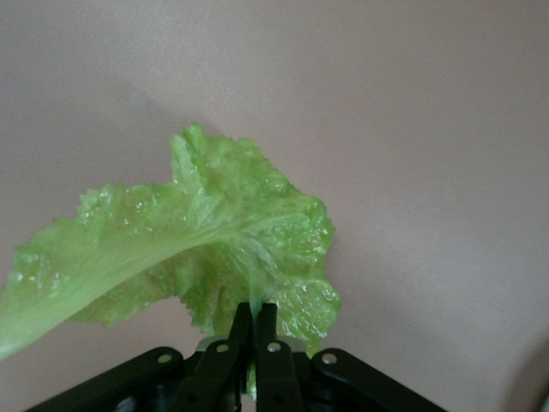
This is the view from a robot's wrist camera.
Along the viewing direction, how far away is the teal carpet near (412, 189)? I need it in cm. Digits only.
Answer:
Not in frame
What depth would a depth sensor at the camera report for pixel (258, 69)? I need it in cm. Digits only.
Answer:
24.1
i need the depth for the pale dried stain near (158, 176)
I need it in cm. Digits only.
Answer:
Not found
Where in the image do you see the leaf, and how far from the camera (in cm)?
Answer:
(214, 249), 15.2 centimeters
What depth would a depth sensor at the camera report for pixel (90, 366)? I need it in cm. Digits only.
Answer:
26.4
